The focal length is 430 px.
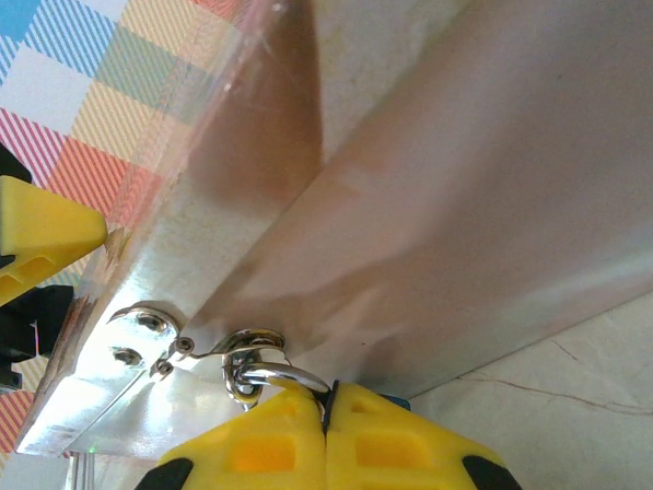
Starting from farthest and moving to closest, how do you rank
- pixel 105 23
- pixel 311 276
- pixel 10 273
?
pixel 105 23
pixel 10 273
pixel 311 276

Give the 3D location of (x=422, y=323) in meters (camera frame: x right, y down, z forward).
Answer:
(0.022, 0.018, 0.100)

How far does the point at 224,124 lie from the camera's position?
0.06 metres

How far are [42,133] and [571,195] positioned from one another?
26.19 inches

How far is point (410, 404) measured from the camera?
0.12 m

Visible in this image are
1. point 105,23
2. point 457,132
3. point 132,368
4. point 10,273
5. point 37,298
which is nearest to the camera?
point 457,132

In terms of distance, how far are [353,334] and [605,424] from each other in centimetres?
5.2

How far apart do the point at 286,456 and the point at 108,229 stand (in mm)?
150

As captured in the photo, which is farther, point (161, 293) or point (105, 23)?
point (105, 23)

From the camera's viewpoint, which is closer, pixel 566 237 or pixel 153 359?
pixel 566 237

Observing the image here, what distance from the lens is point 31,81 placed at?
0.56 meters

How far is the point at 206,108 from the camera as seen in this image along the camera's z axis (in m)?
0.06

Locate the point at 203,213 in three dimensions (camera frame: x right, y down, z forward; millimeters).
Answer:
(-21, -5, 73)

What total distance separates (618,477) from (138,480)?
0.33 metres

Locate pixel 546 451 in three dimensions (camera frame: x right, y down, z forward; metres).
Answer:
(0.045, 0.042, 0.088)

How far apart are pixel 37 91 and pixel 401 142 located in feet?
2.17

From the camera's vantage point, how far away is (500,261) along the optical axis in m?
0.08

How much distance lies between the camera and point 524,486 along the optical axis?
89mm

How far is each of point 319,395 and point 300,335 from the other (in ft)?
0.06

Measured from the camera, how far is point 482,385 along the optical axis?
105mm

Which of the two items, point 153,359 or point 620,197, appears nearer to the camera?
point 620,197

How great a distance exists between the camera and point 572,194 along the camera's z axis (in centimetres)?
7.2

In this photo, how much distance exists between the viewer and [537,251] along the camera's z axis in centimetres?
8.2
